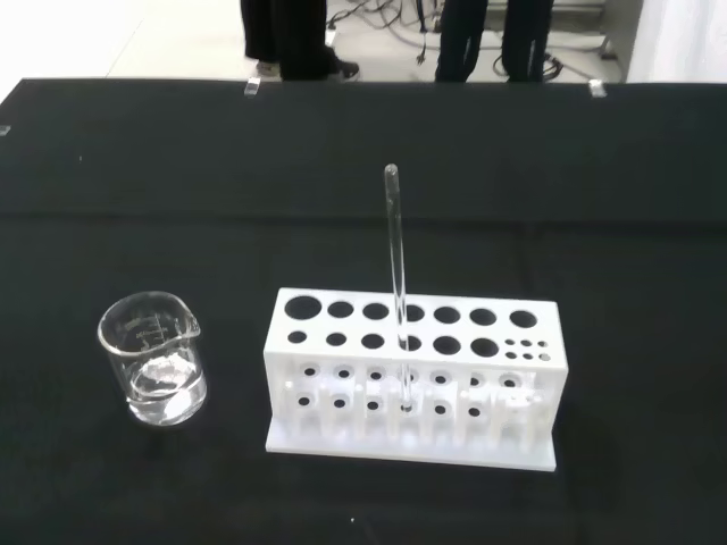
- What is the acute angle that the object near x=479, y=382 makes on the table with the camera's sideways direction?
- Roughly 5 deg
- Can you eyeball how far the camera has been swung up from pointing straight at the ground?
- Roughly 48 deg
